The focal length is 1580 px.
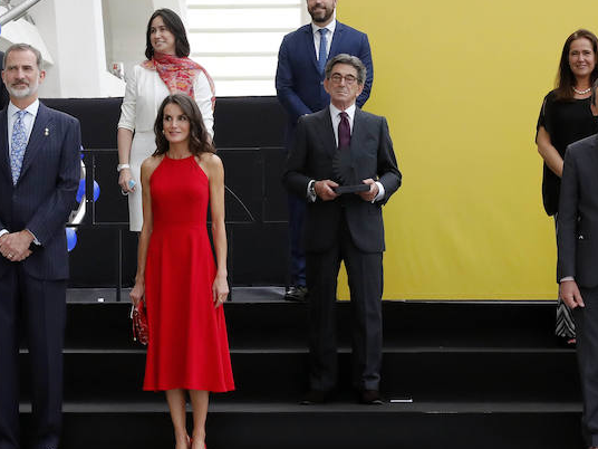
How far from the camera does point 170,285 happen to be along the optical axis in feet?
22.7

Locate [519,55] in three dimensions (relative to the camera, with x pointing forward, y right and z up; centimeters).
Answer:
(873, 122, 94)

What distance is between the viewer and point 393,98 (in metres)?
8.75

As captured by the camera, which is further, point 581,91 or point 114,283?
point 114,283

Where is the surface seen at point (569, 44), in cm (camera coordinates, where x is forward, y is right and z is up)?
(755, 130, 86)

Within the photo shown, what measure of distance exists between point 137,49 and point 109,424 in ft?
98.0

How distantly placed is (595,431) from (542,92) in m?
2.46

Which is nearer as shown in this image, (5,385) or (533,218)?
(5,385)

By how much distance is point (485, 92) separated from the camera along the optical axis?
875 centimetres

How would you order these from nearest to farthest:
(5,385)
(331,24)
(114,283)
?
(5,385) → (331,24) → (114,283)

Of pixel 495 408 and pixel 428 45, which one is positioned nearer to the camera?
pixel 495 408

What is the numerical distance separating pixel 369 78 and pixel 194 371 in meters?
2.18

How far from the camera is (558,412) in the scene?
23.7ft

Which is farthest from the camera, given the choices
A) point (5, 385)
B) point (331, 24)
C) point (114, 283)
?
point (114, 283)

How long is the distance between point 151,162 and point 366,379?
4.85 ft

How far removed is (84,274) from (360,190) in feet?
13.4

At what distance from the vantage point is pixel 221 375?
6889 mm

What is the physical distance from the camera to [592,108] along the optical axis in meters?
7.36

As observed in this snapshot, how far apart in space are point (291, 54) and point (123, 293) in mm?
2940

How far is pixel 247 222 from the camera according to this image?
34.5ft

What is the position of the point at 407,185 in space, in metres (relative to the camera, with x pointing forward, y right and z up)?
(8.71, 0.60, 0.21)

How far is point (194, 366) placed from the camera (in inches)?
269

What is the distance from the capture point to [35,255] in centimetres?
687
